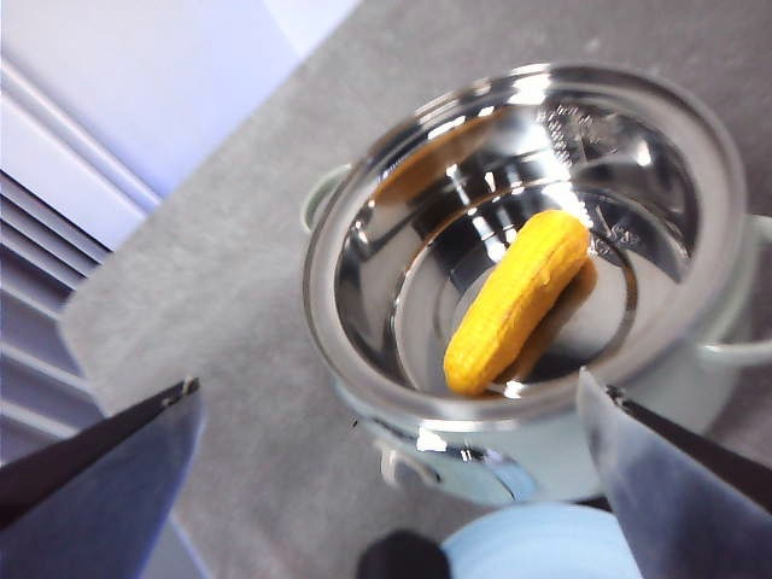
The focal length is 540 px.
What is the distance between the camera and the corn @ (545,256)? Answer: ~327 mm
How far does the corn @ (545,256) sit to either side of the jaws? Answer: Right: 91 mm
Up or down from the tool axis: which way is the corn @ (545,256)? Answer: Down
